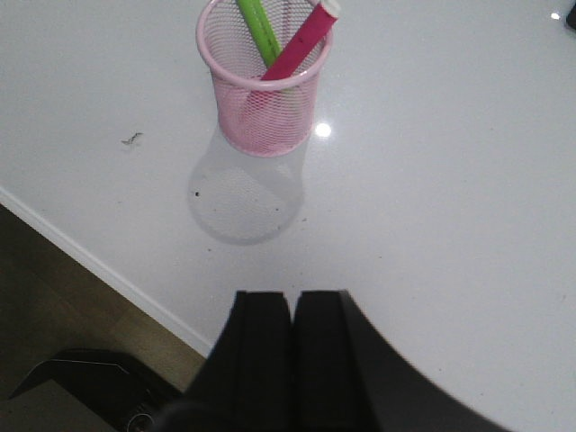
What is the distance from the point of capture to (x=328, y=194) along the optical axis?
35.6 centimetres

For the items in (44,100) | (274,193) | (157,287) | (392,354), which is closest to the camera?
(392,354)

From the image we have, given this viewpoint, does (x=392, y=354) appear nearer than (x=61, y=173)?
Yes

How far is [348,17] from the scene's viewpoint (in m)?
0.428

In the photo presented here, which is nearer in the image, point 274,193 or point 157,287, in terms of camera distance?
point 157,287

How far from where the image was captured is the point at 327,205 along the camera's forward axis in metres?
0.352

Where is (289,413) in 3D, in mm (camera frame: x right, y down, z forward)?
(1, 36, 77)

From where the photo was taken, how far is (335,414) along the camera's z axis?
7.7 centimetres

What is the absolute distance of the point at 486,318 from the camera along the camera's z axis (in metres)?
0.322

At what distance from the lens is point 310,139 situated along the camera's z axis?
375mm

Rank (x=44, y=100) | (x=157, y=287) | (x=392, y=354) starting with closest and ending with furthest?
(x=392, y=354), (x=157, y=287), (x=44, y=100)

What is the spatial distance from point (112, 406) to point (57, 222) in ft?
2.394

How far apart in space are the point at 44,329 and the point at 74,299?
8.8cm

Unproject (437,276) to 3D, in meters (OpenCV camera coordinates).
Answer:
(0.114, 0.053, 0.333)

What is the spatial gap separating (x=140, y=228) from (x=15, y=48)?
0.216 meters

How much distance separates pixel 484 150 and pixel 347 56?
5.80 inches

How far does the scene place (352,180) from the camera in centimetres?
36.2

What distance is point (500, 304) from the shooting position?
1.070 feet

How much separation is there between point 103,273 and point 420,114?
0.950 feet

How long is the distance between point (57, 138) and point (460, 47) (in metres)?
0.367

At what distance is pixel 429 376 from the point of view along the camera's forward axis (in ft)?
1.003

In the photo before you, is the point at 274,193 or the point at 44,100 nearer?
the point at 274,193

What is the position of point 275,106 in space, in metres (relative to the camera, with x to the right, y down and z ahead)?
(-0.006, -0.068, 0.303)
